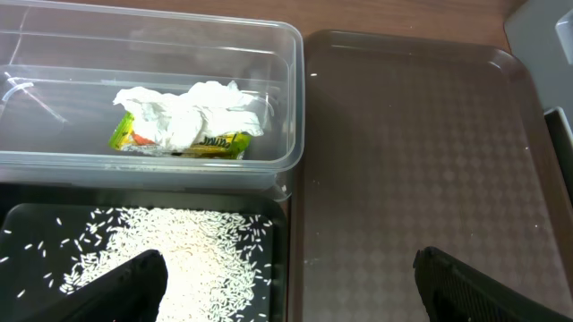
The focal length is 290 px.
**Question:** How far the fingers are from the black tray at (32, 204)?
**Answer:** 0.296 metres

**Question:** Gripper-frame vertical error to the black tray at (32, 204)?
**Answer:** 0.083 metres down

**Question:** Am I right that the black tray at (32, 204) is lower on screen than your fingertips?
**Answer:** no

